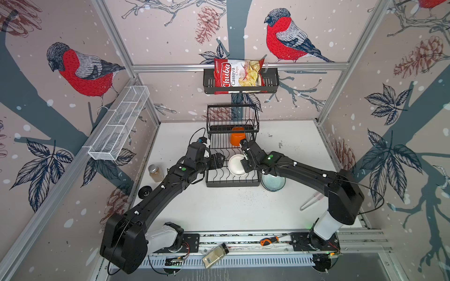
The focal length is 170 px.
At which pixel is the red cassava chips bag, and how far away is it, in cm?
(231, 76), 88.5 cm
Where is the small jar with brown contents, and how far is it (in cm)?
(156, 173), 87.8 cm
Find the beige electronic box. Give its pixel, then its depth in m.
(210, 259), 0.676 m
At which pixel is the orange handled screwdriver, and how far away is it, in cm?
(267, 241), 73.5 cm
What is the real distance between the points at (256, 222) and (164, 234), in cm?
43.6
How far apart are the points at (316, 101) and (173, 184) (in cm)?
106.5
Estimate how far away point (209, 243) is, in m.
0.761
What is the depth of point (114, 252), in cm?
38.6
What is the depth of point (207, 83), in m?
0.953
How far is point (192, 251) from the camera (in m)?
0.720
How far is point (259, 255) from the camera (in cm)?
72.1
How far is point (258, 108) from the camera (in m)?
1.210
